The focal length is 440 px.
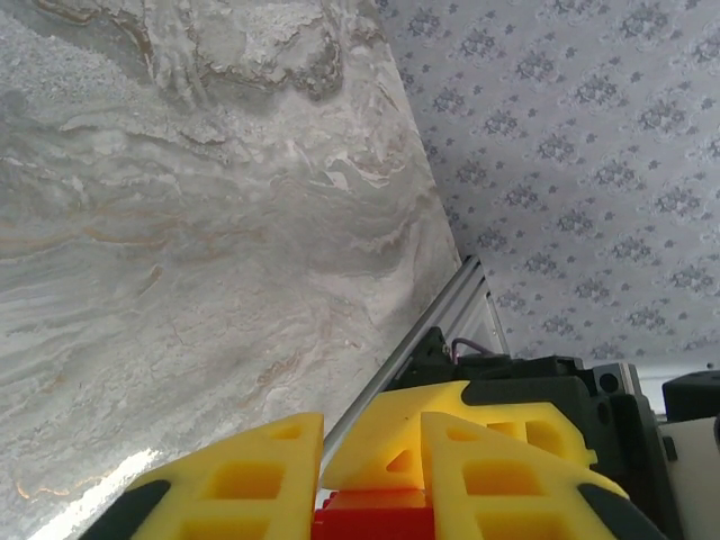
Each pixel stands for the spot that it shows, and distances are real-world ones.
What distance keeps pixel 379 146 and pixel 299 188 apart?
0.17 metres

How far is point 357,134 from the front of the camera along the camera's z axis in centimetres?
51.3

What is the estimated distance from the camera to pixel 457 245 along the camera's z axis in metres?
0.75

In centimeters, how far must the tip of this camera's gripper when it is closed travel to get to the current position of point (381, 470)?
1.2

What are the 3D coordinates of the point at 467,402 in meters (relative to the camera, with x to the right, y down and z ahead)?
(0.026, 0.033, 0.110)

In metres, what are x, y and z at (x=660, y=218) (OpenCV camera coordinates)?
(0.399, -0.070, 0.590)

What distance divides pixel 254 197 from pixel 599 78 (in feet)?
1.54

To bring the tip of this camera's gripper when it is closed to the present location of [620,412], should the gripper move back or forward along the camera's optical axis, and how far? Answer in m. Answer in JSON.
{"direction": "forward", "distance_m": 0.037}

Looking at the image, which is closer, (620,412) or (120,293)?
(620,412)

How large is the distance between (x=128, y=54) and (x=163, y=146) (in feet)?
0.21

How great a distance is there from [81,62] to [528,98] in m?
0.53

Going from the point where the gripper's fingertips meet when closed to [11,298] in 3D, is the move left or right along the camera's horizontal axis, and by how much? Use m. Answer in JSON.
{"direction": "left", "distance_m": 0.187}

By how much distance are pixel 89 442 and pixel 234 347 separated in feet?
0.37

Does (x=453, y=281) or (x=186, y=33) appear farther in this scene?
(x=453, y=281)

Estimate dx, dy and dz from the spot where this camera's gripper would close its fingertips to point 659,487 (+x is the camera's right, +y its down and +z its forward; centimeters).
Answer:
(8.0, 2.5, 2.8)

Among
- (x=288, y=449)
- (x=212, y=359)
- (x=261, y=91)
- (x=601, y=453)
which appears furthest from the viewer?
(x=261, y=91)

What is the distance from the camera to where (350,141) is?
50.0cm

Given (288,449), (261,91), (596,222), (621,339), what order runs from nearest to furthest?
1. (288,449)
2. (261,91)
3. (596,222)
4. (621,339)

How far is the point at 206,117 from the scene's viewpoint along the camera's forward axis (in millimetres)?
345

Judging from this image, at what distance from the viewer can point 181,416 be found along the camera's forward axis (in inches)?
11.56

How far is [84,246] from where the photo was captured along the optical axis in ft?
0.86

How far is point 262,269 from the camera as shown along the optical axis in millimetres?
370

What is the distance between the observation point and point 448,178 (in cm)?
70.2

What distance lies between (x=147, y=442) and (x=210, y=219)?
160mm

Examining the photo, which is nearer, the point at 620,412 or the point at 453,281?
the point at 620,412

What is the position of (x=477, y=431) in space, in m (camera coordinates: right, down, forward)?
(0.020, 0.029, 0.079)

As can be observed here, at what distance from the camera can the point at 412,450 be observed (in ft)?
0.33
